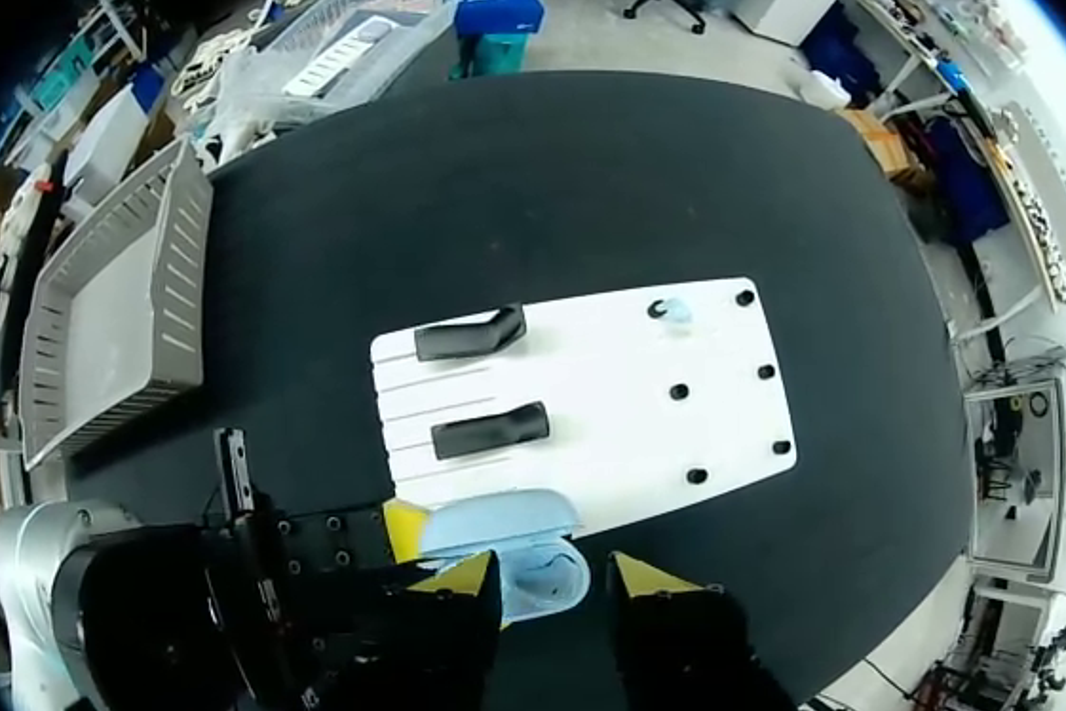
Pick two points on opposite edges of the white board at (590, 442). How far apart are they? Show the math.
Real size ≈ 15.9 cm
Edge pixels: (567, 298), (605, 529)
Apparent size = √((605 - 567)² + (529 - 298)²) = 234 px
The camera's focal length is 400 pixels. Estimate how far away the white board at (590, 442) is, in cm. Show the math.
Distance = focal length × real size / apparent size = 400 × 15.9 / 234 = 27.2 cm
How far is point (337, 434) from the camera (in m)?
0.249
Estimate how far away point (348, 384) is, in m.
0.254
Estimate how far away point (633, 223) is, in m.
0.294
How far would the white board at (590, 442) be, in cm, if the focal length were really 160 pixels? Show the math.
Distance = focal length × real size / apparent size = 160 × 15.9 / 234 = 10.9 cm
